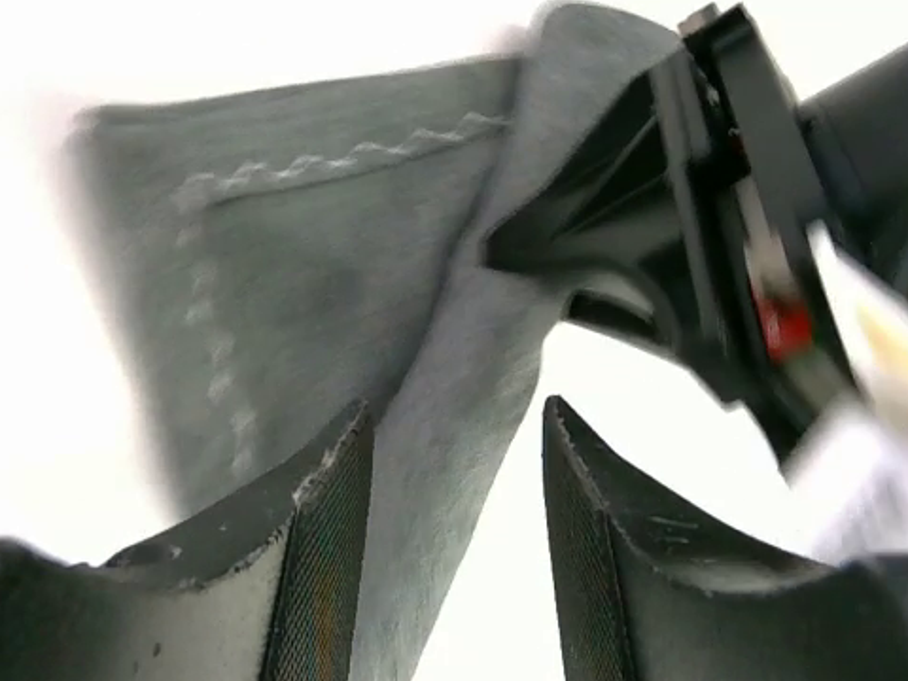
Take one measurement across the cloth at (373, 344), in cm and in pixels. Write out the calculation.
Actual size ≈ 13.1 cm
Endpoints: (103, 235), (527, 407)
Size in pixels = sqrt((527 - 103)^2 + (407 - 235)^2) = 458 px
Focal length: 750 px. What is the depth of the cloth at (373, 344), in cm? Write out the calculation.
Depth = focal length * actual size / size in pixels = 750 * 13.1 / 458 = 21.5 cm
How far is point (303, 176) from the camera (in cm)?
23.0
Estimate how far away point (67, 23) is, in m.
0.20
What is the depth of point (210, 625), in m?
0.06
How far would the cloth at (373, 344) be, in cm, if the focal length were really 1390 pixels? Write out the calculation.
Depth = focal length * actual size / size in pixels = 1390 * 13.1 / 458 = 39.8 cm
